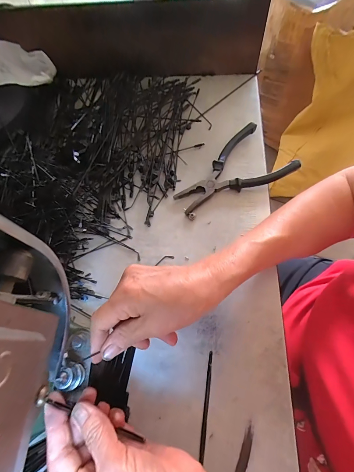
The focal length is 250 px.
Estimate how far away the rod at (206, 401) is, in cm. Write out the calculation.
Opposite edges: (211, 350), (200, 463)
Real size across the line of sight: about 11.7 cm
Size in pixels = sqrt((211 - 200)^2 + (463 - 350)^2) = 114 px
Depth = focal length * real size / size in pixels = 250 * 11.7 / 114 = 25.7 cm
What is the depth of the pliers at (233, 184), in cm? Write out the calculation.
Opposite edges: (173, 199), (256, 128)
Real size across the line of sight: about 15.9 cm
Size in pixels = sqrt((256 - 173)^2 + (199 - 128)^2) = 109 px
Depth = focal length * real size / size in pixels = 250 * 15.9 / 109 = 36.5 cm
